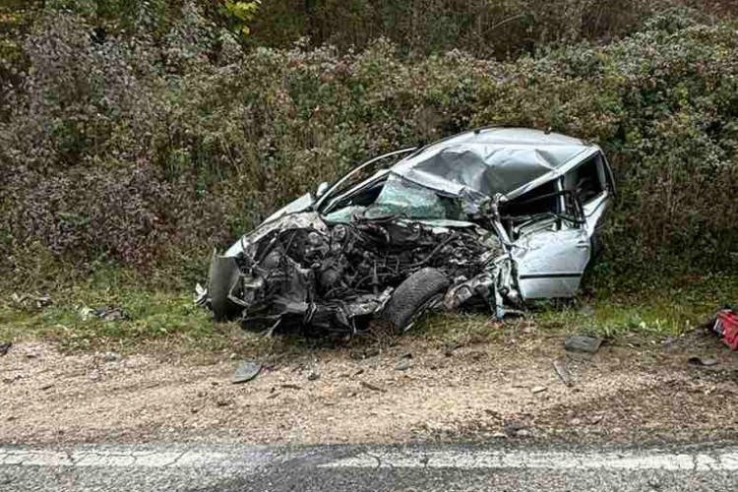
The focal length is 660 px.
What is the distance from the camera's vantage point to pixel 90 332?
19.0ft

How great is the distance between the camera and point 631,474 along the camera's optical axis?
3.04m

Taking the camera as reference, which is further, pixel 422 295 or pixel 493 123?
pixel 493 123

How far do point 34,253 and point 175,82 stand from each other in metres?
3.46

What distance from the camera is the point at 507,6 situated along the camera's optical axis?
13367 mm

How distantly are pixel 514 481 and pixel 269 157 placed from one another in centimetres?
643

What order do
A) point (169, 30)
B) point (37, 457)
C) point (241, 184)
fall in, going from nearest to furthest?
point (37, 457) → point (241, 184) → point (169, 30)

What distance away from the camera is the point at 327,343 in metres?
5.20

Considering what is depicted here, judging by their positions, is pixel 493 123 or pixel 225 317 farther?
pixel 493 123

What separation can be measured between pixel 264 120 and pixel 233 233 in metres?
1.96

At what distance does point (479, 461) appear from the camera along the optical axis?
3242 millimetres

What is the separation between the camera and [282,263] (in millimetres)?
5160

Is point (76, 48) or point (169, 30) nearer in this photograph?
point (76, 48)

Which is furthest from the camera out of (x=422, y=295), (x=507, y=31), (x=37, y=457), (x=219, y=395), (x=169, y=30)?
(x=507, y=31)

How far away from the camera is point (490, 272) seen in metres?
5.59

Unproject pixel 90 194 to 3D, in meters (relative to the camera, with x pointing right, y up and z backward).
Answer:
(-3.40, 0.63, -8.05)

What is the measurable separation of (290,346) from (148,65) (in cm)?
592

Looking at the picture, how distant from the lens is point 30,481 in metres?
3.32

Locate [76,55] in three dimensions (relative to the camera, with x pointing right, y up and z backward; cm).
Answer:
(-393, 256, -888)

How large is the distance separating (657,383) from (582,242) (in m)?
2.08

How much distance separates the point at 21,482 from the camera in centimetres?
331

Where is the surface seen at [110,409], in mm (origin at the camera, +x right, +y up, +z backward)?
(-1650, -1046, -4223)

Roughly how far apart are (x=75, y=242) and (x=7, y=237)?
2.69 feet
